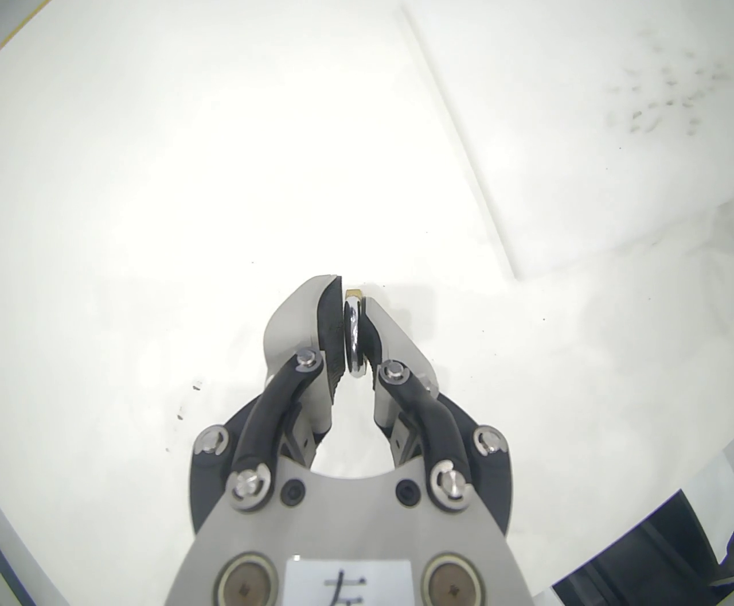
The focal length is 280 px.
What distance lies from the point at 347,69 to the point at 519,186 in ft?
0.42

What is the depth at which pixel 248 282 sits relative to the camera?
0.17 m

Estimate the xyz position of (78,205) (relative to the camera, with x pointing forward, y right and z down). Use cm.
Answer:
(17.4, -18.9, -6.7)

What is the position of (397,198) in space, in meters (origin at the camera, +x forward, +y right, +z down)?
(0.166, 0.025, -0.064)

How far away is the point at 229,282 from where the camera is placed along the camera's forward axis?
0.17 meters

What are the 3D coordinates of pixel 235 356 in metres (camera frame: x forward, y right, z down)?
(0.174, -0.077, 0.034)

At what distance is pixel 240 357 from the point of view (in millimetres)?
174

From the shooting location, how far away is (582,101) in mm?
159

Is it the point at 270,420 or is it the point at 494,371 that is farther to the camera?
the point at 494,371

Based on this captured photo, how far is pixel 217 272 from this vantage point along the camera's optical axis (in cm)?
17.3

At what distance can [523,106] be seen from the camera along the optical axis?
0.16 m

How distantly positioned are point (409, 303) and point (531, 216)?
0.300ft

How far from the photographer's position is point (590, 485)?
170mm

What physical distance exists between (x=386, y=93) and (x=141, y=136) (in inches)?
6.34

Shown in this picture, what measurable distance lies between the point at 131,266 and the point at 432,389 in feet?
0.66

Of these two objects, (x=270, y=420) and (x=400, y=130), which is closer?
(x=270, y=420)

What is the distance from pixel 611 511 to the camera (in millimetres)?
170

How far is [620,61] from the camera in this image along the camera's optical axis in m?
0.16

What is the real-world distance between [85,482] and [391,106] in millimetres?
334

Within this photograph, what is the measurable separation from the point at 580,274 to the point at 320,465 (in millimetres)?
203
